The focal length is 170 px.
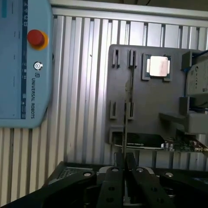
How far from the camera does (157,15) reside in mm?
382

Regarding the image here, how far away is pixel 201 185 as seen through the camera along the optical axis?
8.6cm

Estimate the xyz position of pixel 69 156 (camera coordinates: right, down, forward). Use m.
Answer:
(-0.076, 0.118, 0.379)

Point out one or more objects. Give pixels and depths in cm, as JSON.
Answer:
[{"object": "silver chip", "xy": [159, 66], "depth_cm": 35.7}]

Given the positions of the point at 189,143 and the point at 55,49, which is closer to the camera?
the point at 189,143

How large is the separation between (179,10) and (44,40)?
0.30 m

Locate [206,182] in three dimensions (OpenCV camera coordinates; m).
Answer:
(0.213, 0.165, 0.341)

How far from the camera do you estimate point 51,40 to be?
34.0 centimetres

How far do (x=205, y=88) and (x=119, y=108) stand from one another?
169 mm

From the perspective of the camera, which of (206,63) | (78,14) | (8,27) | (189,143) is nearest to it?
(206,63)

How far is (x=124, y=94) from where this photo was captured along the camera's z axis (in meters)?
0.37

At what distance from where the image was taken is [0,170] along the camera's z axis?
1.250 ft

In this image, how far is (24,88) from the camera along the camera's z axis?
344 millimetres

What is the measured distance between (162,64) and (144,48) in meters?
0.05

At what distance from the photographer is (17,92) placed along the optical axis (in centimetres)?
34.5

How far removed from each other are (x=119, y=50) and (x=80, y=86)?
0.11 meters

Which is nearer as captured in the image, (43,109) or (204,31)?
(43,109)

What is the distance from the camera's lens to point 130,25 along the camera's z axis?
14.83 inches
